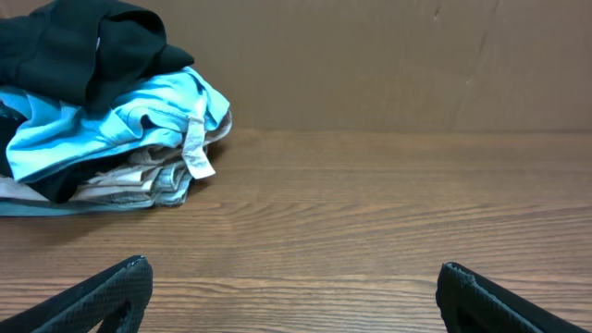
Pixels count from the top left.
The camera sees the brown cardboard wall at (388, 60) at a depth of 55 centimetres.
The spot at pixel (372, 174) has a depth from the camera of 48 centimetres.
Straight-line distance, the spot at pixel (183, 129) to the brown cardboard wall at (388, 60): 39 centimetres.
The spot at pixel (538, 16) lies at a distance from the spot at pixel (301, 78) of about 43 centimetres.
